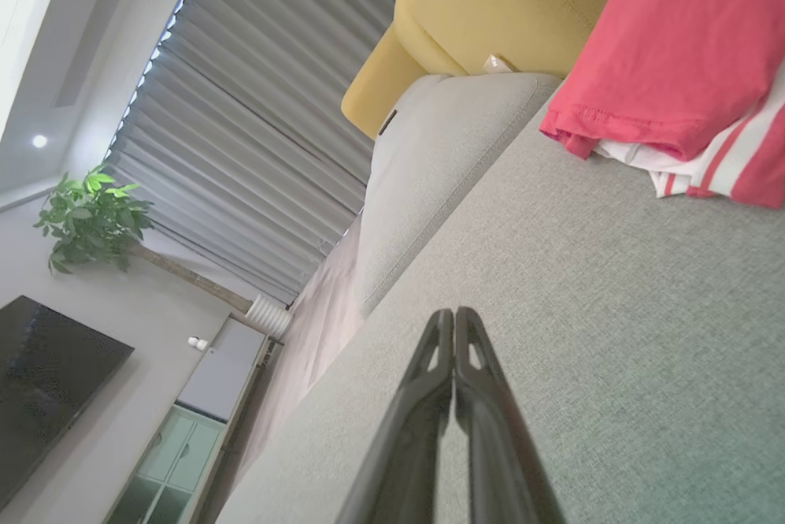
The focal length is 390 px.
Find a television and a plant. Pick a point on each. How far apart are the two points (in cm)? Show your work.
Television: pixel (17, 401), depth ≈ 186.1 cm
Plant: pixel (91, 218), depth ≈ 282.6 cm
Difference in the image plane ≈ 120.9 cm
Depth difference = 282.6 - 186.1 = 96.5 cm
Straight-line distance = sqrt(difference in the image plane^2 + depth difference^2) = sqrt(120.9^2 + 96.5^2) = 154.7 cm
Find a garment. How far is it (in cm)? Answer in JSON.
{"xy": [701, 76], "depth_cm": 18.2}
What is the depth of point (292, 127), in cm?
349.5
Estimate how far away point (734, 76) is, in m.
0.17
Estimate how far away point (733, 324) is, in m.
0.14
